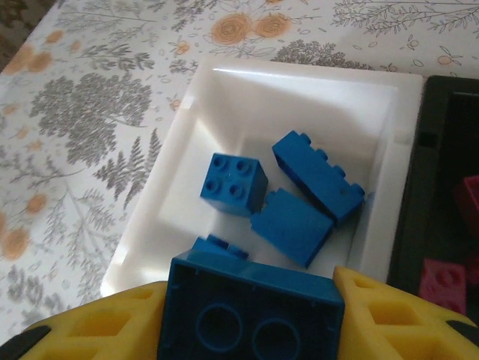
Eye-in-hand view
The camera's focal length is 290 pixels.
(1) Width of the blue brick at (x=288, y=221) greater than 20 mm?
Solution: yes
